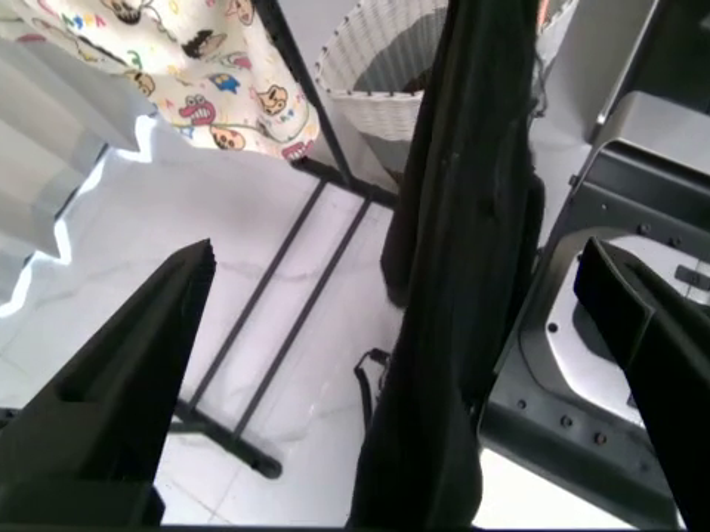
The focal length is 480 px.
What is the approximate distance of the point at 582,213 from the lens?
0.404 m

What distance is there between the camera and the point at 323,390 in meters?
1.167

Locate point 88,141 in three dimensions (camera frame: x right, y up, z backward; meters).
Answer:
(-0.752, 0.351, -1.352)

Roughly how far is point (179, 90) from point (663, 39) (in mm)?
582

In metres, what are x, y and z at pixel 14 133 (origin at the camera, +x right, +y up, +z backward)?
(-0.811, 0.315, -1.141)

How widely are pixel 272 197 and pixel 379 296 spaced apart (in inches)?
16.74

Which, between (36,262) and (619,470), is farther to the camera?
(36,262)

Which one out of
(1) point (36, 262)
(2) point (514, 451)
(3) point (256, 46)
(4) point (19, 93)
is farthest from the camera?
(1) point (36, 262)

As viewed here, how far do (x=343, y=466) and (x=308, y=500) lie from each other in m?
0.109

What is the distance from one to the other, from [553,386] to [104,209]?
140.4 cm

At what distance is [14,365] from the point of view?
1.312 meters

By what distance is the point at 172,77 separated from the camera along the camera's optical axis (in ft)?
2.179

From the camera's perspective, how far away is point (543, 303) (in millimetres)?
383

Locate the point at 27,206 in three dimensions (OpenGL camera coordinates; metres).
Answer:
(-0.859, 0.157, -1.257)

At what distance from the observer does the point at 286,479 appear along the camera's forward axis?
43.90 inches

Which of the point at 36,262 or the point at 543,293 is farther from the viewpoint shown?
the point at 36,262

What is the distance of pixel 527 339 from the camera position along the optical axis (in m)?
0.381

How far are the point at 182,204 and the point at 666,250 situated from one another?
4.182ft

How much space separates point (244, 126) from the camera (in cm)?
74.1

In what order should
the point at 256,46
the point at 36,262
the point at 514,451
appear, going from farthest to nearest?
1. the point at 36,262
2. the point at 256,46
3. the point at 514,451

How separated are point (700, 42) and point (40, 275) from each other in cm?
155.7

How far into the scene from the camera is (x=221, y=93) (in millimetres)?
703
